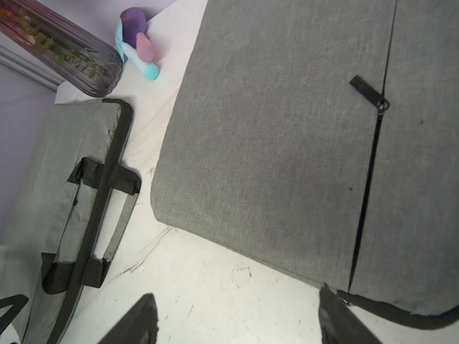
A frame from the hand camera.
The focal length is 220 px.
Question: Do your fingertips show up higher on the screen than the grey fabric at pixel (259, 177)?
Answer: No.

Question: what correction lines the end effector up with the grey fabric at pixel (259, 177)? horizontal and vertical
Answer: To face the grey fabric at pixel (259, 177) head-on, the hand should translate 2.1 centimeters to the right and 0.1 centimeters up.

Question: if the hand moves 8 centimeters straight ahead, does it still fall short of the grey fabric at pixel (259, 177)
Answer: Yes.

